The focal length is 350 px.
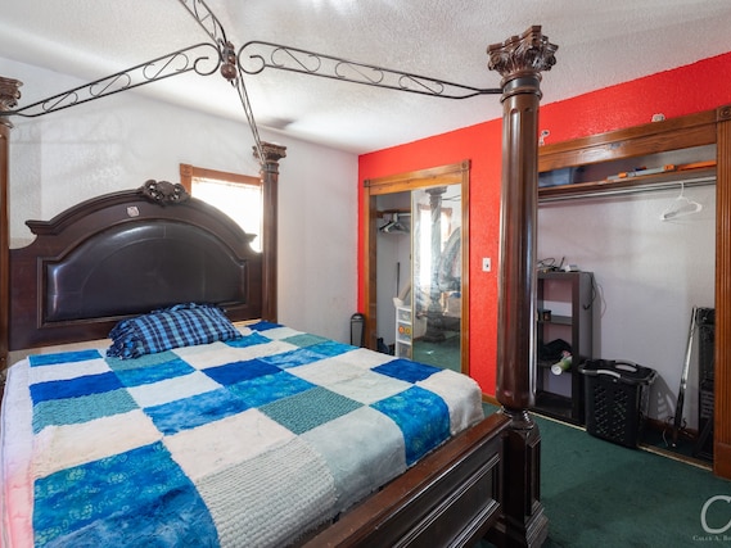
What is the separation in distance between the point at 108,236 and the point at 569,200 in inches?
145

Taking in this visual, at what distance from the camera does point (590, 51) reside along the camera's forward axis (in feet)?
6.65

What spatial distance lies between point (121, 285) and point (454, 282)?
283 cm

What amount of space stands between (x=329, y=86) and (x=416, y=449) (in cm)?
240

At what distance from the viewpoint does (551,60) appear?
53.9 inches

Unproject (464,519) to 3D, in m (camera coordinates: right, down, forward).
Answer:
(0.35, 0.88, 1.25)

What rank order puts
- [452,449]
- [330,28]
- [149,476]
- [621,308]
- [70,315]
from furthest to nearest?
[621,308]
[70,315]
[330,28]
[452,449]
[149,476]

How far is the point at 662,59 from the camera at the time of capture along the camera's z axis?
208 cm

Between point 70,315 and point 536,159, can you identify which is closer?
point 536,159

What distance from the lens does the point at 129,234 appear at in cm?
253

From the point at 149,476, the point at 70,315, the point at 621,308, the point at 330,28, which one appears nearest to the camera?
the point at 149,476

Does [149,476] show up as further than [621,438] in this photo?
No

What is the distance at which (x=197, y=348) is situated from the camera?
225 cm

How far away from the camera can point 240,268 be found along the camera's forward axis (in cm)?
312

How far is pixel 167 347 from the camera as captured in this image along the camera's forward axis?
2.22m

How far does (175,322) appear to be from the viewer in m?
2.37

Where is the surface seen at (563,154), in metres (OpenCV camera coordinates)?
(1.52, -0.92, 2.65)

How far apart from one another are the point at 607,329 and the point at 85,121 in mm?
4350

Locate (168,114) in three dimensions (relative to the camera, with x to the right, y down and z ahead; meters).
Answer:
(-1.58, -1.28, 2.91)

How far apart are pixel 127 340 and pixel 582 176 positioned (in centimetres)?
338

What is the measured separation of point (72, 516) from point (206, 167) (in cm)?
285

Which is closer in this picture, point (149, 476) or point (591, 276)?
point (149, 476)

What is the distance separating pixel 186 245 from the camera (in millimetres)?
2774
